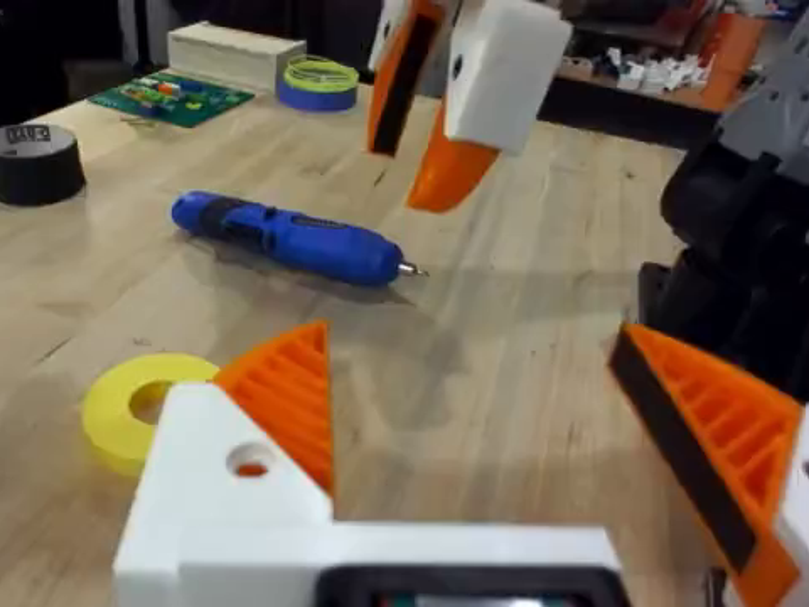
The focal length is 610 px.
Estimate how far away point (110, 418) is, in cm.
34.9
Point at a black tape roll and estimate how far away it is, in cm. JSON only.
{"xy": [32, 162], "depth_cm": 55.0}
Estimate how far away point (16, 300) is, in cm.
45.4
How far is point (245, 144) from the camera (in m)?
0.738
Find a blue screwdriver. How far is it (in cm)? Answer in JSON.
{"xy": [285, 238], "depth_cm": 50.0}
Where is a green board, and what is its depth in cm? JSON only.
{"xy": [169, 98], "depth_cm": 82.6}
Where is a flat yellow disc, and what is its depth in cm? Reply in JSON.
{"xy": [140, 405], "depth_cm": 37.4}
